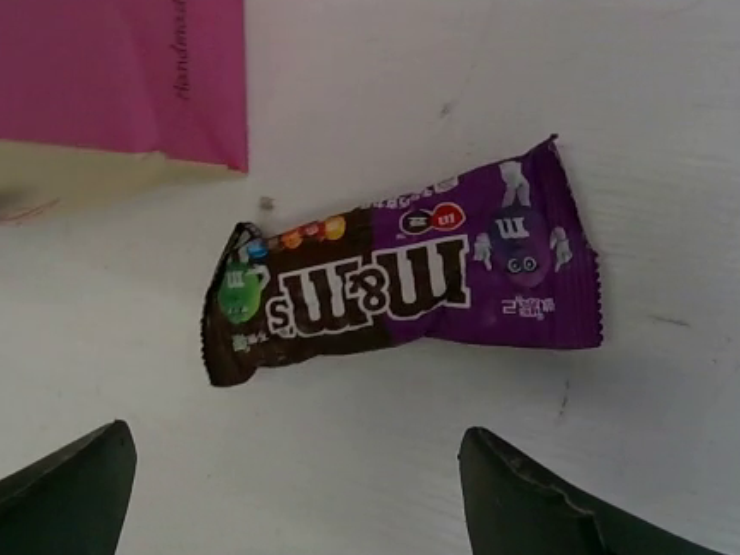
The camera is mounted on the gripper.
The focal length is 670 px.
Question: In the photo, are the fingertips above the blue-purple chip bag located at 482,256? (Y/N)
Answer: N

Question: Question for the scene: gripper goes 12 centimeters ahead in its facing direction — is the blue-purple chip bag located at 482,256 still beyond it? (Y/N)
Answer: N

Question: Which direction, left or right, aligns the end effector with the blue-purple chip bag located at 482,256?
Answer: right

